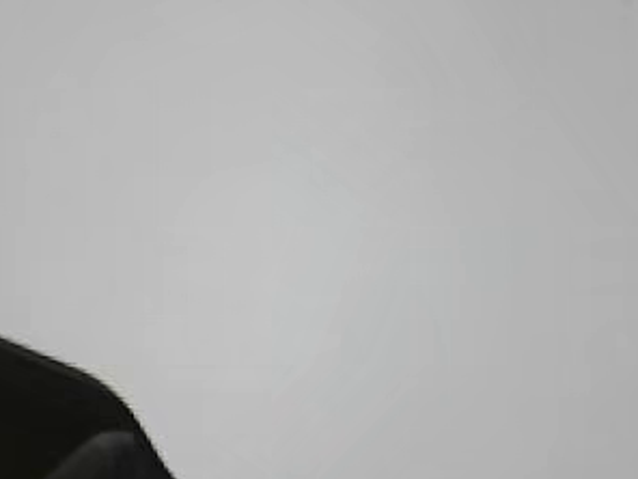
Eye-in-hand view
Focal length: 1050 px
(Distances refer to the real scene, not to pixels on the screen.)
Query: Point <182, 449> from point <236, 318>, distance?
Result: About 4.4 cm
Query: Point <572, 113> from point <401, 324>, distance?
Result: About 9.7 cm
Query: Point <22, 247> from point <503, 456>, distance?
Result: About 16.8 cm
Query: Find the depth of point <572, 113>.
Result: About 35.7 cm
Query: Farther one, point <401, 324> or point <240, 50>?
Result: Point <240, 50>
Query: Give me the range from the camera to point <182, 449>.
Result: About 31.9 cm
